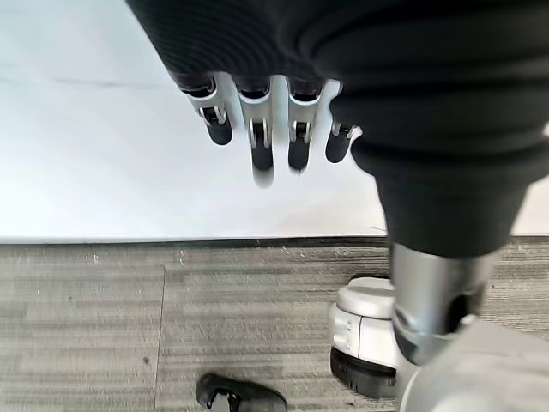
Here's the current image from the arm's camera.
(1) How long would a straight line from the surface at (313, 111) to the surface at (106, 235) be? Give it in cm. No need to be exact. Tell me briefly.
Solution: Between the surface at (313, 111) and the surface at (106, 235), the distance is 51 cm.
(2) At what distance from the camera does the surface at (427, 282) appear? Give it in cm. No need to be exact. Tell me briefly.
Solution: The surface at (427, 282) is at a depth of 8 cm.
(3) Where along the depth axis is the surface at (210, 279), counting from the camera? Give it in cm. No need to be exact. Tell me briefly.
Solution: The surface at (210, 279) lies at roughly 59 cm from the camera.
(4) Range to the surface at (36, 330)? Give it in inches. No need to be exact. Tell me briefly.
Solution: The camera sees the surface at (36, 330) at a depth of 21 in.
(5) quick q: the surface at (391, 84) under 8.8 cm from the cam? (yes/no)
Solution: yes
